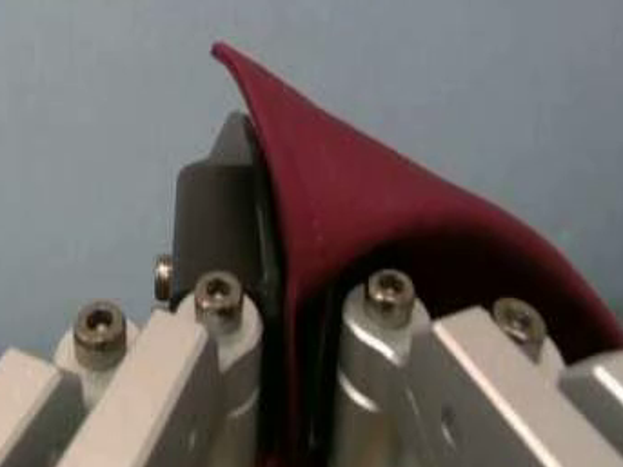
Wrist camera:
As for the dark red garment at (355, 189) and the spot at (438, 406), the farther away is the dark red garment at (355, 189).
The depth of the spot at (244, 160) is 0.119 metres.
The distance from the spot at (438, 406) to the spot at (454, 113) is 0.505 metres.
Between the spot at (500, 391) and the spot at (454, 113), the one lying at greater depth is the spot at (454, 113).
